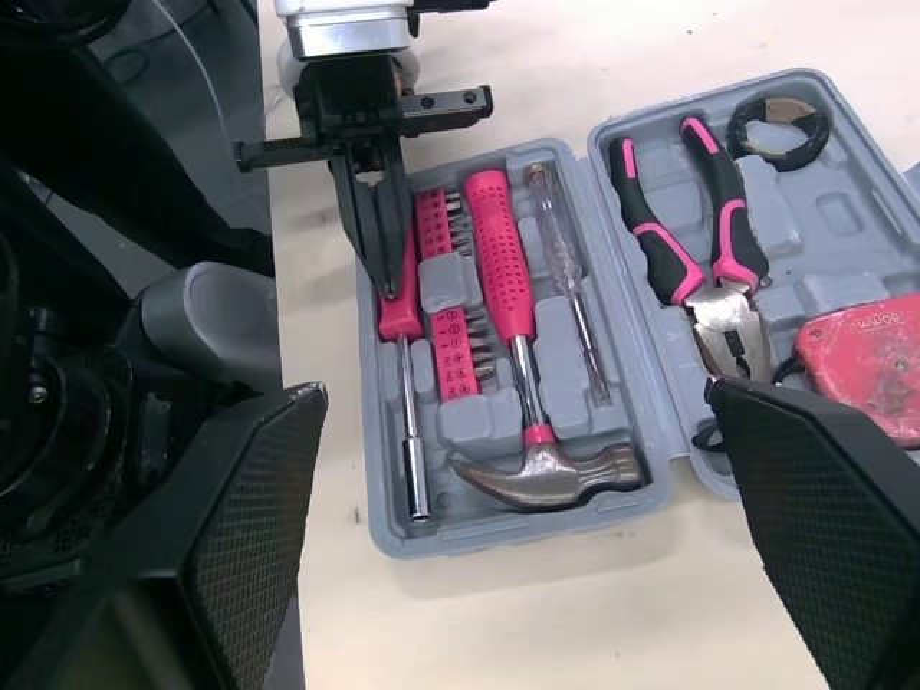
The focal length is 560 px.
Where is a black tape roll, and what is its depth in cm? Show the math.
Pixel: (787, 111)
Endpoints: (732, 118), (823, 146)
Size in the image = sqrt((823 - 732)**2 + (146 - 118)**2) = 95 px
Real size ~ 4.3 cm
Distance from the camera = focal length * real size / size in the image = 560 * 4.3 / 95 = 25.3 cm
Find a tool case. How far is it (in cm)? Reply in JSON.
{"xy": [835, 222], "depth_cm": 24.9}
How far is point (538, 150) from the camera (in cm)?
29.2
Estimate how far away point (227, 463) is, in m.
0.07
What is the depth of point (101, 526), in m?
0.27
